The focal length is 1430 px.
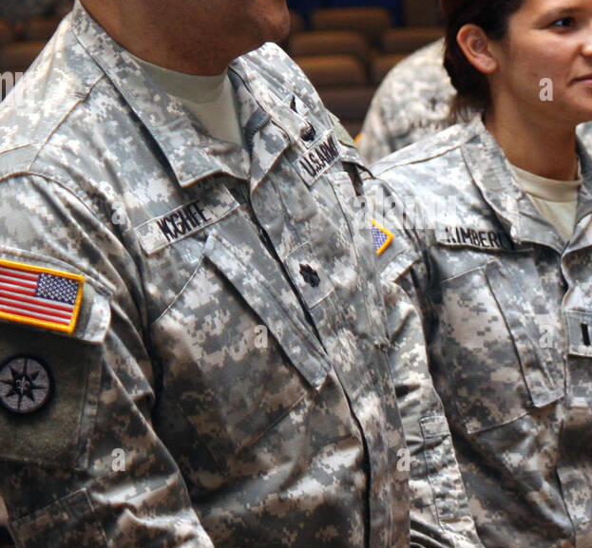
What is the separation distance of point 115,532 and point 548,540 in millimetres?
597

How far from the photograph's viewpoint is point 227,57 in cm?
117

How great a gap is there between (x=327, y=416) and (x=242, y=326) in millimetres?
109

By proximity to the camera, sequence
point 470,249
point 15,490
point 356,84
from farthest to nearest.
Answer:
point 356,84 > point 470,249 > point 15,490

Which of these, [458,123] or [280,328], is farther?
[458,123]

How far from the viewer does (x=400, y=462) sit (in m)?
1.24

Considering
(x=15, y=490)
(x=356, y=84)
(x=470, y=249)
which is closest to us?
(x=15, y=490)

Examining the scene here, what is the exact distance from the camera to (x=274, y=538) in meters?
1.15

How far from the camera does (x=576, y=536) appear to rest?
4.82 ft

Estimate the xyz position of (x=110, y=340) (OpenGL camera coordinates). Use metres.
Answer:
(-0.13, -0.05, -1.04)

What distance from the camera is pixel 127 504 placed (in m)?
1.03

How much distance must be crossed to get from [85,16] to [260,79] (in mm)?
188

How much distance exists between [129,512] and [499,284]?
0.60 metres

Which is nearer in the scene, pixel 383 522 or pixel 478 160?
pixel 383 522

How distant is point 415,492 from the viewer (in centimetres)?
135

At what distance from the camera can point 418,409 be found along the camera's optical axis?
1.35 metres

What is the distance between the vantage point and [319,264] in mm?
1205

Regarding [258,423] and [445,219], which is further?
[445,219]

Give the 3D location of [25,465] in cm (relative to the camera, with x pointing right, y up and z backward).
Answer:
(-19, -14, -104)

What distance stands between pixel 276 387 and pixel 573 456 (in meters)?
0.49

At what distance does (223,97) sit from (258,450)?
307 millimetres

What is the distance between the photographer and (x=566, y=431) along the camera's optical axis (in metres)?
1.48

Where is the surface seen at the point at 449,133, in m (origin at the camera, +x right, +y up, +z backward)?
(0.18, 0.16, -1.64)
